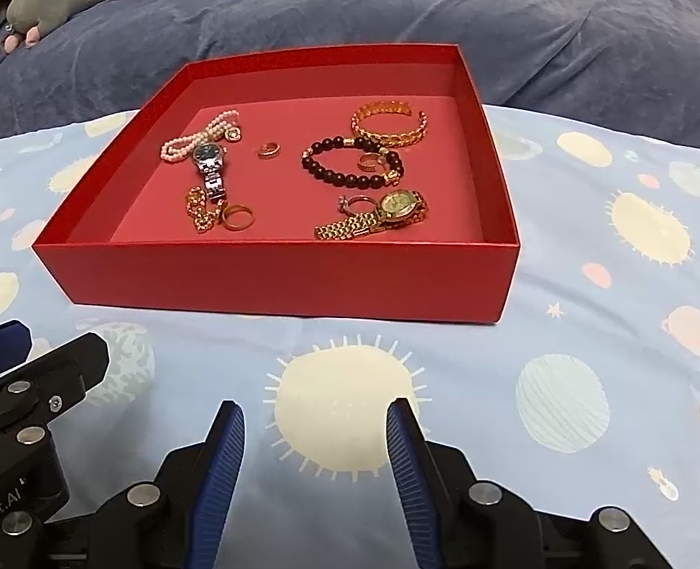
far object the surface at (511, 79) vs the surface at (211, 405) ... surface at (511, 79)
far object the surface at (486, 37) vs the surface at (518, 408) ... surface at (486, 37)
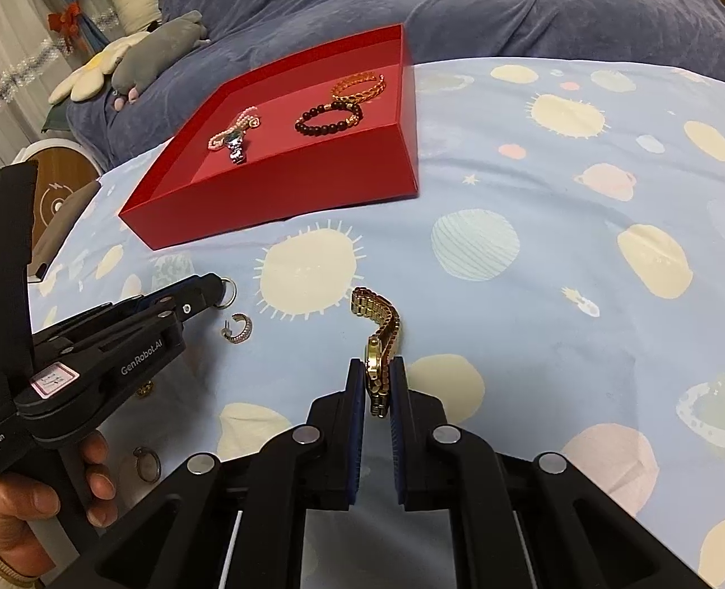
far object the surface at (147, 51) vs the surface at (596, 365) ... surface at (147, 51)
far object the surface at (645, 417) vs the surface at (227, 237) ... surface at (227, 237)
